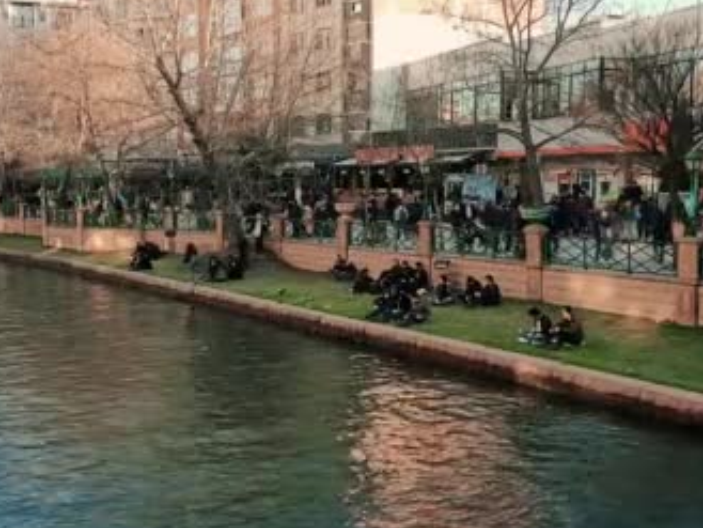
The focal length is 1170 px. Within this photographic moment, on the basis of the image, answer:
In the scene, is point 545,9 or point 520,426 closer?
point 520,426

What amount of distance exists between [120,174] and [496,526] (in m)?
37.6

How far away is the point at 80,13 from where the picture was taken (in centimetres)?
4761

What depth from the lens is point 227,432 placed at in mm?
15515

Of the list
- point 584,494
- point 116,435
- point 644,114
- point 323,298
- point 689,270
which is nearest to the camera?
point 584,494

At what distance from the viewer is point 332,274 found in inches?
1229

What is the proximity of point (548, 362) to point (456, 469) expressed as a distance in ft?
16.2

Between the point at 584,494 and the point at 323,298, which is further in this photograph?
the point at 323,298

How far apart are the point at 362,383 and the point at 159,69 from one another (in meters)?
16.6

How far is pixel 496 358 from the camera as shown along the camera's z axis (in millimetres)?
19105

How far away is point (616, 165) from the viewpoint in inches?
1795

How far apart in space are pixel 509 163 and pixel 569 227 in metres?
25.5

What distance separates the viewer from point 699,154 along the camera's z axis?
32376mm

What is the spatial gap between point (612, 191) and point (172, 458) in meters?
36.4

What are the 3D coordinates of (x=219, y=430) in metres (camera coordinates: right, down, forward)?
(-1.78, 2.24, 15.67)

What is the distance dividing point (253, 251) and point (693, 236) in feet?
57.1

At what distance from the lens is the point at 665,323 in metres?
20.7

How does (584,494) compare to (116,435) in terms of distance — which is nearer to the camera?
(584,494)

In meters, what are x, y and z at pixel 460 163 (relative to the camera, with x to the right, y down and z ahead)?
(4.66, -4.30, 49.87)

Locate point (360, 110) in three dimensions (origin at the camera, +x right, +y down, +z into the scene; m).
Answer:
(0.38, -6.81, 51.50)

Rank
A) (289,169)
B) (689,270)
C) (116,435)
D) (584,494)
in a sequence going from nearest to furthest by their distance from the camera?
(584,494)
(116,435)
(689,270)
(289,169)

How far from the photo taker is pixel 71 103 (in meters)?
42.7

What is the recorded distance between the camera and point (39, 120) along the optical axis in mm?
46631
